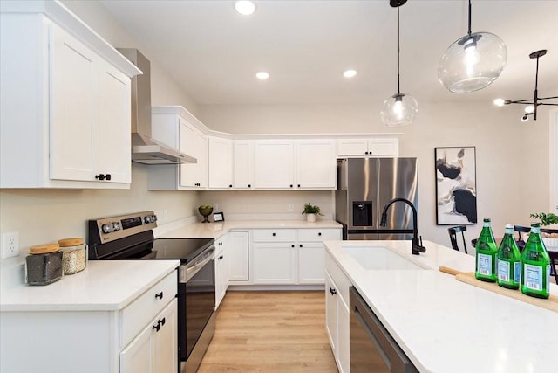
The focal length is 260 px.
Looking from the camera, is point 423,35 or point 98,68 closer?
point 98,68

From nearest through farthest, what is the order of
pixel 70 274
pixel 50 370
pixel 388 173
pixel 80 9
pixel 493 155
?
pixel 50 370 → pixel 70 274 → pixel 80 9 → pixel 388 173 → pixel 493 155

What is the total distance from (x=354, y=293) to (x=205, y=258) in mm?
1388

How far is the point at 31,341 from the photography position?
1.10 metres

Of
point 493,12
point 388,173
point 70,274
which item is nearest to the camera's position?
point 70,274

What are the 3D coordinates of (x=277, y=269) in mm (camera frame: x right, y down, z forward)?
(-18, 1148, 3619)

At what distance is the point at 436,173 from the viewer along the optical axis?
4.21 meters

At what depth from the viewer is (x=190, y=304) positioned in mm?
1893

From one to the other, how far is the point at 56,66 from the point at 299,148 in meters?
3.02

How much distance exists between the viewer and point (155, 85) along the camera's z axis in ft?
9.25

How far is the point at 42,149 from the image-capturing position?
1.14 m

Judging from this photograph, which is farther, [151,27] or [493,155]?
[493,155]

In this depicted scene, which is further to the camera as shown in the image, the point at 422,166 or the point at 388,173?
the point at 422,166

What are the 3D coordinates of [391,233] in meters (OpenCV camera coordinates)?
(1.45, 0.61, 3.38)

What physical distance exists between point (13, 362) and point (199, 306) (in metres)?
1.13

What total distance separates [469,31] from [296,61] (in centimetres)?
174

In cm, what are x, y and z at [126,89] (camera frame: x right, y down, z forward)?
(-102, -65, 175)

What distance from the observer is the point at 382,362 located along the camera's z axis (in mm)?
966

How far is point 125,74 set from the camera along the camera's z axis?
1.74 m

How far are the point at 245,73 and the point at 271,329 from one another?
9.45 ft

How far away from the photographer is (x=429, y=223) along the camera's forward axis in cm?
421

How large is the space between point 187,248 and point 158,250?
0.22m

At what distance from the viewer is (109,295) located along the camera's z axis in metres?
1.16
